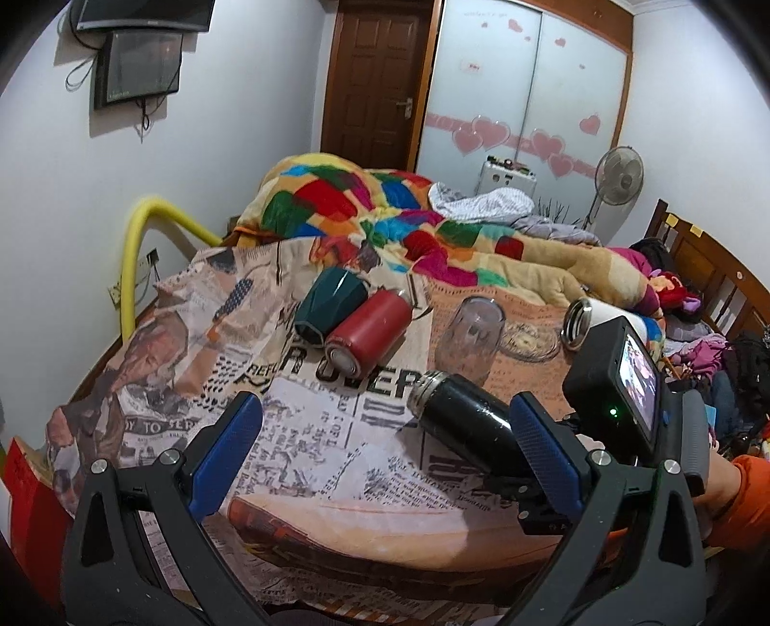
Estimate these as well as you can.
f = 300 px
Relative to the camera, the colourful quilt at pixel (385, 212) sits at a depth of 92.0 cm.
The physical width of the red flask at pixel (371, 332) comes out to 6.0 cm.
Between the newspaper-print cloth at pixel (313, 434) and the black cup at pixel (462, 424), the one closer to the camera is the black cup.
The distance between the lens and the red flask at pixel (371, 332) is 31.5 cm.
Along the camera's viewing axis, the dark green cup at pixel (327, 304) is 33.2 cm out.
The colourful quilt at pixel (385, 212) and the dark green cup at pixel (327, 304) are 66.7 cm apart.
